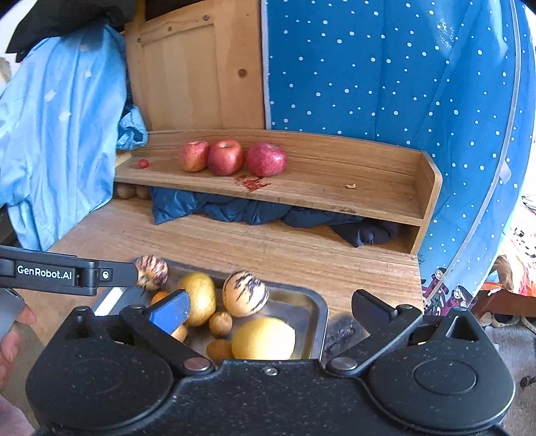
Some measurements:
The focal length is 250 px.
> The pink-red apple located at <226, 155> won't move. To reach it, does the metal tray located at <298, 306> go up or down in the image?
up
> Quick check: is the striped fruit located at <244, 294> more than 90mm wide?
no
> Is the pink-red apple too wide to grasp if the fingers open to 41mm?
yes
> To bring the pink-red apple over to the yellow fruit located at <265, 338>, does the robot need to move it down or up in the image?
down
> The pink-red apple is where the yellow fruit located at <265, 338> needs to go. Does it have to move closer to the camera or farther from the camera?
farther
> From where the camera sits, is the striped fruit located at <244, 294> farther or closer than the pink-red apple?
closer
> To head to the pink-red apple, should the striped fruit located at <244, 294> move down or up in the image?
up
